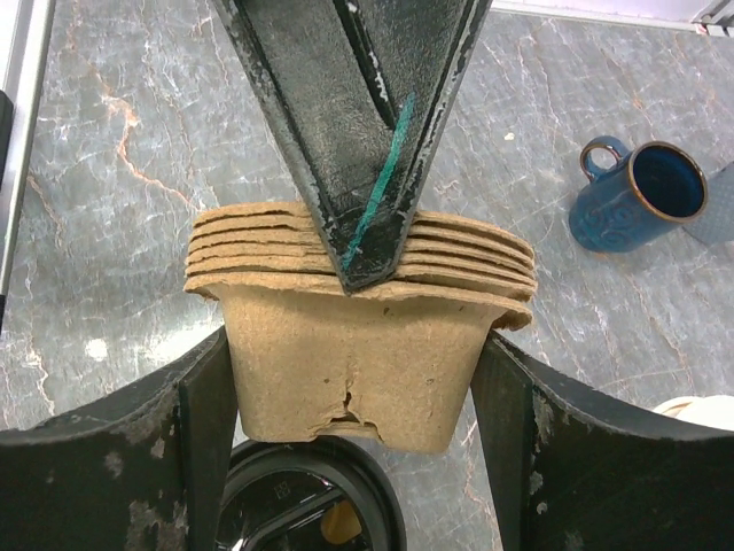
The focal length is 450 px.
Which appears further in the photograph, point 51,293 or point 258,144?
point 258,144

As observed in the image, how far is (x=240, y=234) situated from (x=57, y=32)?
36.5 cm

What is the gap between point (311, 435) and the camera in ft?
0.395

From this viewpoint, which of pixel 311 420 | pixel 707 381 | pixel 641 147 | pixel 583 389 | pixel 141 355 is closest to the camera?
pixel 583 389

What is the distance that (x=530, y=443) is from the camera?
94 mm

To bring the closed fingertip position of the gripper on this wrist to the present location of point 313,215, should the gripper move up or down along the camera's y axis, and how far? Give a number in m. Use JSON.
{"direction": "up", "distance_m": 0.035}

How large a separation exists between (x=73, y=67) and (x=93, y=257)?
15.9 cm

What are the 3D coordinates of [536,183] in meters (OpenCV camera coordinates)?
(0.149, -0.082, 0.390)

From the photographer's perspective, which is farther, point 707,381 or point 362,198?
point 707,381

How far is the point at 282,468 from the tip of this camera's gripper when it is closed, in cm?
5.9

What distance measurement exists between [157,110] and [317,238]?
30.3cm

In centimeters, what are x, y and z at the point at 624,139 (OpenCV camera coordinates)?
(24.9, -13.2, 42.7)

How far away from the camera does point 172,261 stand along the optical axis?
30.8 centimetres

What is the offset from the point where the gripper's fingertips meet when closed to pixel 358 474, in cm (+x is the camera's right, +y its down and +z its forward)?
(-0.1, 5.3, 1.8)

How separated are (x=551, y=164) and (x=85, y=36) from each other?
0.401 metres

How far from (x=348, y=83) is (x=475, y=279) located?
52mm

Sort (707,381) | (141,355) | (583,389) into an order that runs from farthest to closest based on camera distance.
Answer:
1. (707,381)
2. (141,355)
3. (583,389)

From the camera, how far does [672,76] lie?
1.539 feet

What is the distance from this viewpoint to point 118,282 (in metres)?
0.297

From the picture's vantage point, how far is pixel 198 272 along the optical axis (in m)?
0.110

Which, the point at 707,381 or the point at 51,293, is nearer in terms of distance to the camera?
the point at 51,293

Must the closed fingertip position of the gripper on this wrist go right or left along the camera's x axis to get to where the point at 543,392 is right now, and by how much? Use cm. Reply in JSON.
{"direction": "right", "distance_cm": 3.8}

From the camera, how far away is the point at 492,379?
0.120m

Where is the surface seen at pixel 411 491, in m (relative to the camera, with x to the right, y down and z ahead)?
(0.030, 0.140, 0.291)

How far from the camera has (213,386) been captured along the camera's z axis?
0.367ft

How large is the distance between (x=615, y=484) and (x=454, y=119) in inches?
14.70

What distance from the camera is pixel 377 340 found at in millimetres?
112
